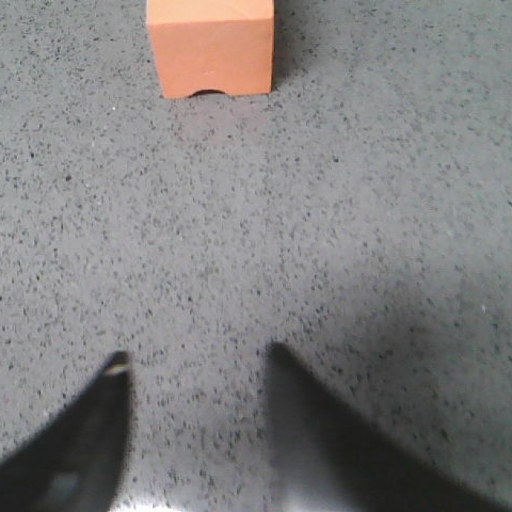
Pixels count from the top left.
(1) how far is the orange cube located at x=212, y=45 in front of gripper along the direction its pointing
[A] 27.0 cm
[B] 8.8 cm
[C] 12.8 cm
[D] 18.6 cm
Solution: D
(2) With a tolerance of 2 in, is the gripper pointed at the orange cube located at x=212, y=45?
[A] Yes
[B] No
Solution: B
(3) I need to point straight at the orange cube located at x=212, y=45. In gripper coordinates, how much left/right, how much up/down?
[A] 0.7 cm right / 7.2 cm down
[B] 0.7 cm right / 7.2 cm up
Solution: B
